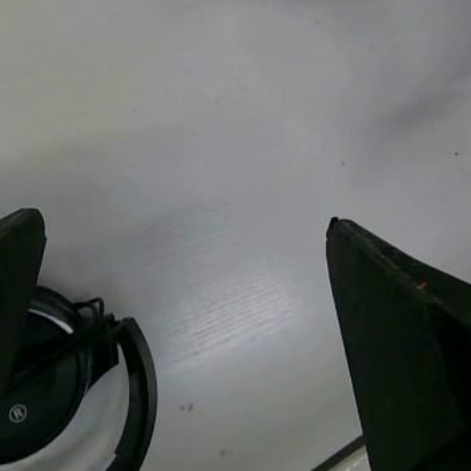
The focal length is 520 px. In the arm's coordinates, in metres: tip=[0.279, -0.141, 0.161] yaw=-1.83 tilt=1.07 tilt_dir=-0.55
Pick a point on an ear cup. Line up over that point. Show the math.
Ear cup: at (33, 414)
Spot straight below the gripper: (62, 223)
Gap right in the image ≈ -0.022 m
Gap up in the image ≈ -0.077 m
Image right, in the arm's axes = (cos(yaw), sin(yaw)) = (cos(-1.83), sin(-1.83)) = (-0.256, -0.967)
Image up, in the arm's axes = (-sin(yaw), cos(yaw)) = (0.967, -0.256)
Move = gap right * image right + gap up * image up = -0.022 * (-0.256, -0.967) + (-0.077) * (0.967, -0.256) = (-0.069, 0.041) m
New position = tip + move = (0.279, -0.141) + (-0.069, 0.041) = (0.210, -0.100) m
Distance to move = sqrt((-0.069)^2 + 0.041^2) = 0.080 m
Lined up before the move (within 0.02 m)? 0.080 >= 0.02, so no
